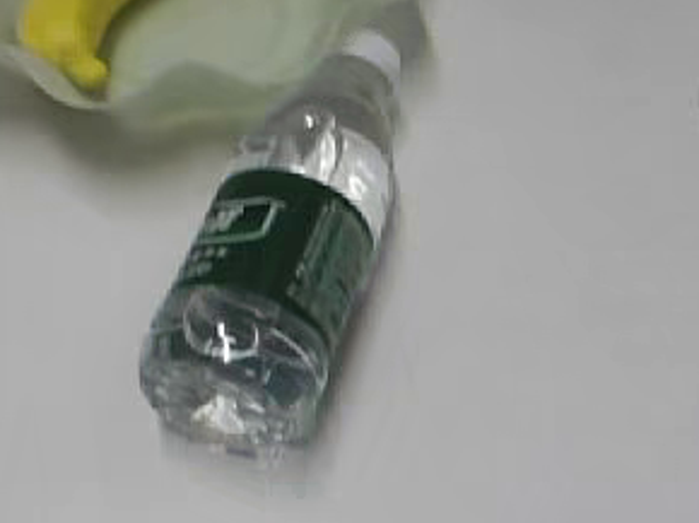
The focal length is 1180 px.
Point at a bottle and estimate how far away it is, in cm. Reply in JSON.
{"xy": [249, 324], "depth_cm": 36.2}
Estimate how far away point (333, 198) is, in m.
0.40
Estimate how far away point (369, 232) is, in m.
0.41
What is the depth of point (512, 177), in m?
0.47
